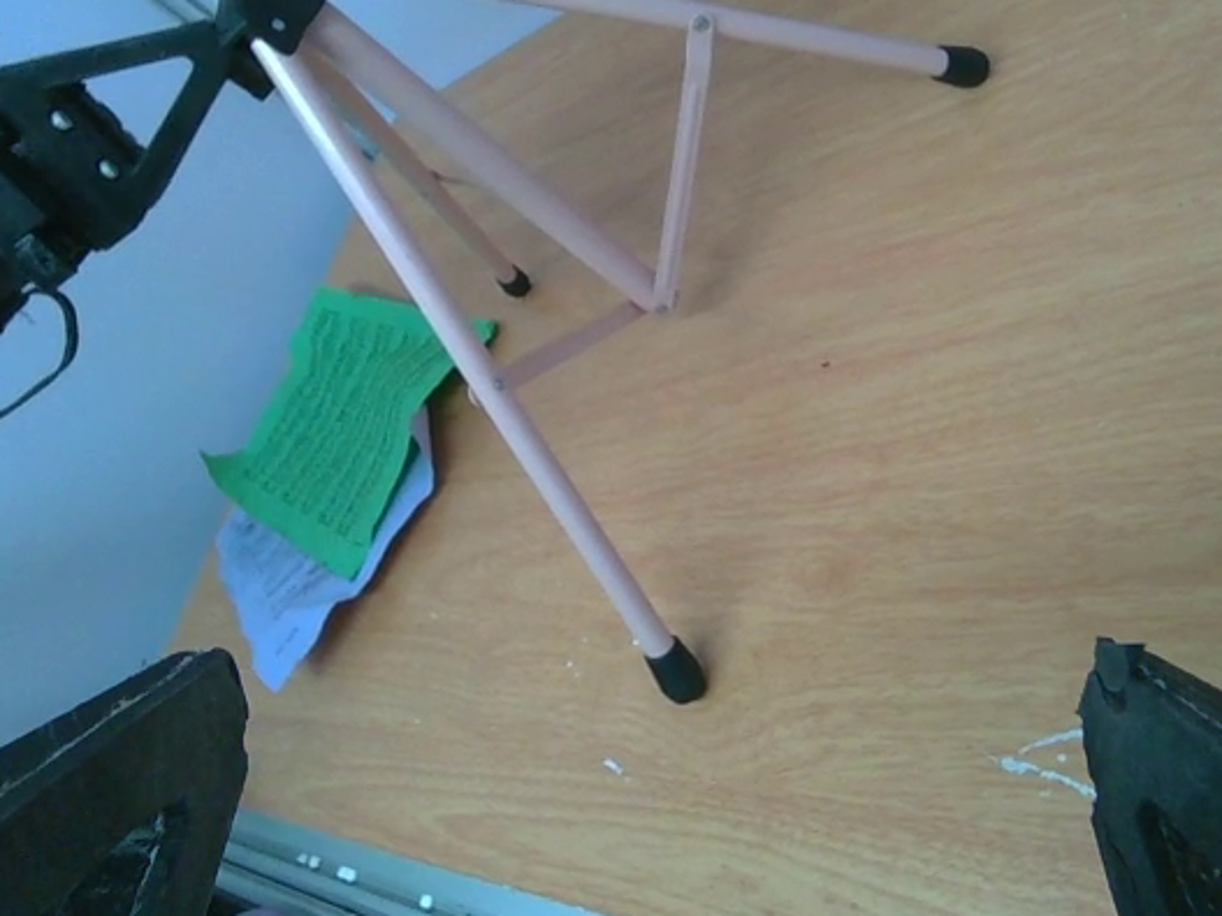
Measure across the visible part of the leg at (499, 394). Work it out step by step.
Physical size ≈ 30.1 cm
Edge pixels: (282, 56), (694, 698)
Size in pixels = √((694 - 282)² + (698 - 56)²) = 763 px
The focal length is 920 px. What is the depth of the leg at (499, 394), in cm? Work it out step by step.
Distance from the camera = focal length × physical size / size in pixels = 920 × 30.1 / 763 = 36.3 cm
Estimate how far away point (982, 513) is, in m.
0.347
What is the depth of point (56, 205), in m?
0.325
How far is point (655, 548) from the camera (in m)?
0.450
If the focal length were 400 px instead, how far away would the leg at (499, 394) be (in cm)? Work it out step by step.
Distance from the camera = focal length × physical size / size in pixels = 400 × 30.1 / 763 = 15.8 cm
